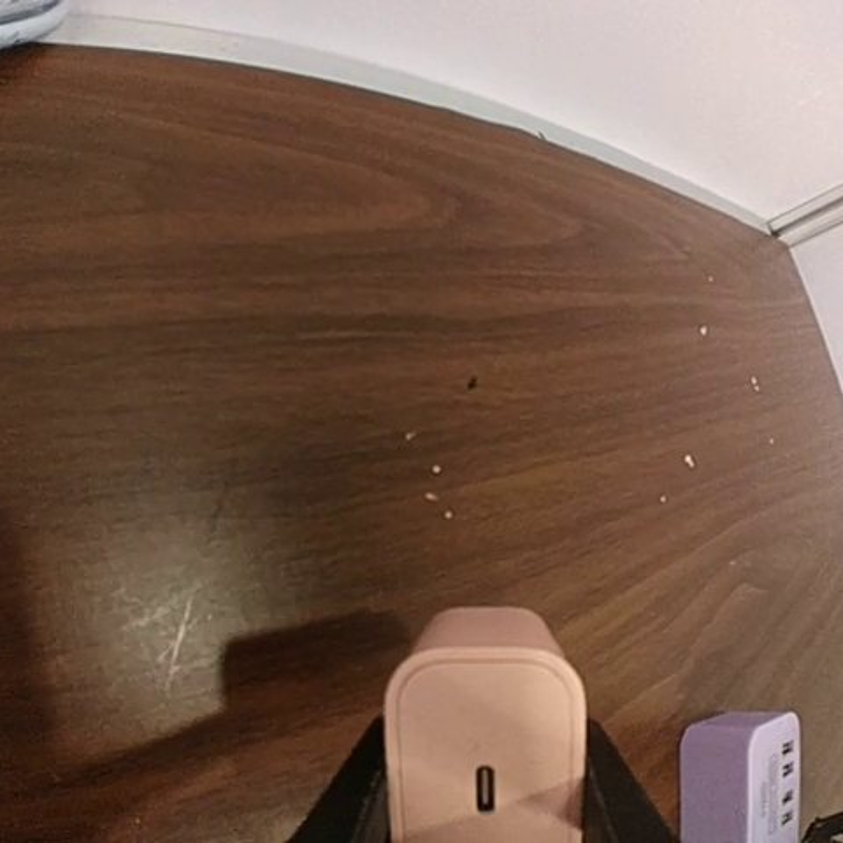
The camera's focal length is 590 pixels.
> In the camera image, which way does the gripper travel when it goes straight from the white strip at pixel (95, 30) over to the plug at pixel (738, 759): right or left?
Right
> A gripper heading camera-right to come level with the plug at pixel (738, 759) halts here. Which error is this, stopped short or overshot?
Stopped short
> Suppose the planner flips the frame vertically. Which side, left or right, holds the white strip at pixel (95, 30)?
Left
